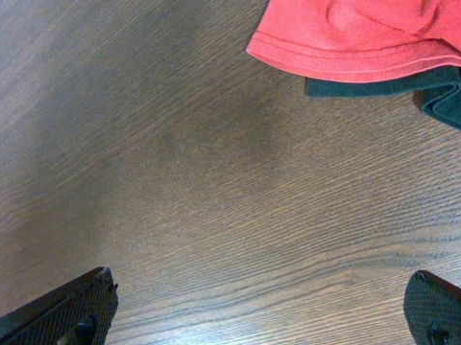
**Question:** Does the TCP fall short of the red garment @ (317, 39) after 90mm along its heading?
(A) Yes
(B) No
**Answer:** (A)

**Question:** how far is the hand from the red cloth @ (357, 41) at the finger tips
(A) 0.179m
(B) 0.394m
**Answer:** (A)

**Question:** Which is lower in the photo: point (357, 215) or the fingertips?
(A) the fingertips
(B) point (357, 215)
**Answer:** (A)

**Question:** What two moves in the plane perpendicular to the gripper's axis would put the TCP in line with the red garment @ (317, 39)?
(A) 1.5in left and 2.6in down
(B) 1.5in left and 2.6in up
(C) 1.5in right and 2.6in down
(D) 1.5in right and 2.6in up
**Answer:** (D)

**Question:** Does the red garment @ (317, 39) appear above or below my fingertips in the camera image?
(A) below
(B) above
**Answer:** (B)

